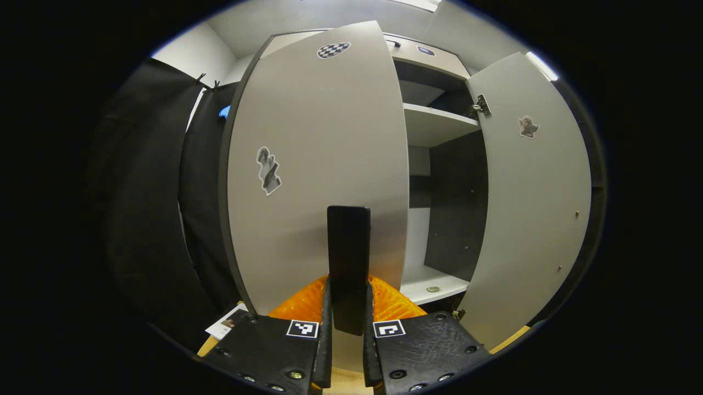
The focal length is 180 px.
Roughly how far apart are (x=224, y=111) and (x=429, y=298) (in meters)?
1.113

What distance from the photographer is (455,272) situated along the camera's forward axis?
0.371 m

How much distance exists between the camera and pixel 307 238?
219mm

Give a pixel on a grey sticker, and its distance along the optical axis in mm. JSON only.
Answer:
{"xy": [268, 171], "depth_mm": 212}

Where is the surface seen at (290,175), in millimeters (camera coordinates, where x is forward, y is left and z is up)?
(212, 75, 34)

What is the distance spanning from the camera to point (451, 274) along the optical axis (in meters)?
0.386

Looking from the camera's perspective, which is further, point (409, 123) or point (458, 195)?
point (458, 195)

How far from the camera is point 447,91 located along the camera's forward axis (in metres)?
0.341

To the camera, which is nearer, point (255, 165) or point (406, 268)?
point (255, 165)

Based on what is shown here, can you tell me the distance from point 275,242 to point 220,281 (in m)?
0.777

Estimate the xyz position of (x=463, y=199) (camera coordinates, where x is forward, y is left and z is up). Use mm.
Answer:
(374, -286, -1)

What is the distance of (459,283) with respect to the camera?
317mm

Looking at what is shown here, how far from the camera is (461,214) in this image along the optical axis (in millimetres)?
381

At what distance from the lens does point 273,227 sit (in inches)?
8.60

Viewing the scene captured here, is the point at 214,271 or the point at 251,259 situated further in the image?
the point at 214,271

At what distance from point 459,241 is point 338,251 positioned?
0.404 m

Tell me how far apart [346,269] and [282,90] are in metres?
0.279

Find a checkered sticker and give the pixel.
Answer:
(333, 50)

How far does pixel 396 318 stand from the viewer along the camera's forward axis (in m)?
0.070
